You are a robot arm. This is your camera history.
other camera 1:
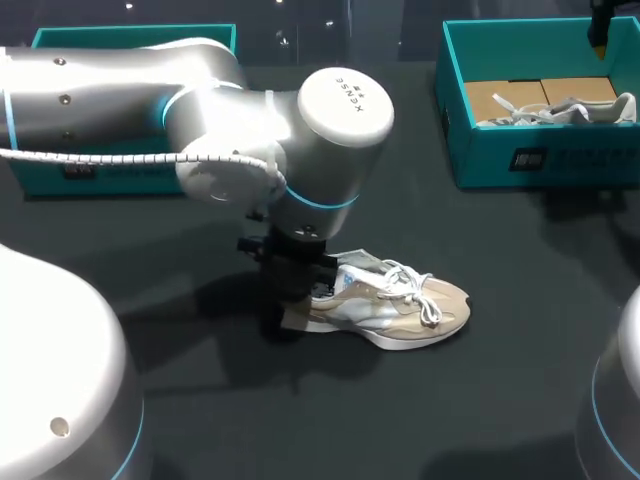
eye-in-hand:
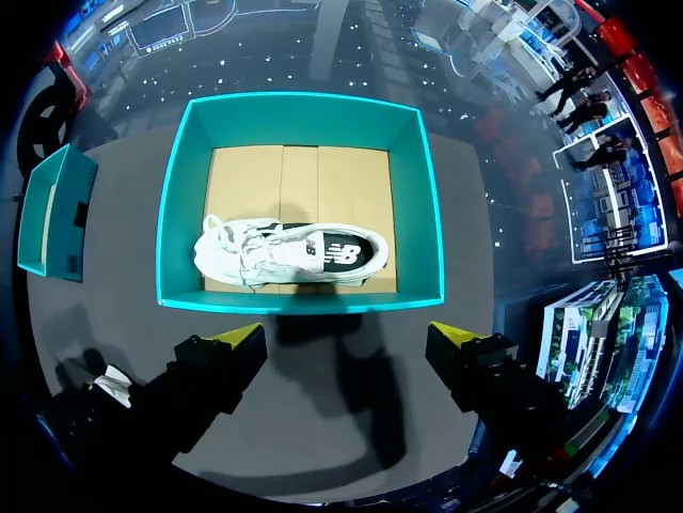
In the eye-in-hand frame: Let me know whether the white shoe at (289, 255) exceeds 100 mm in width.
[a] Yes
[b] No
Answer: b
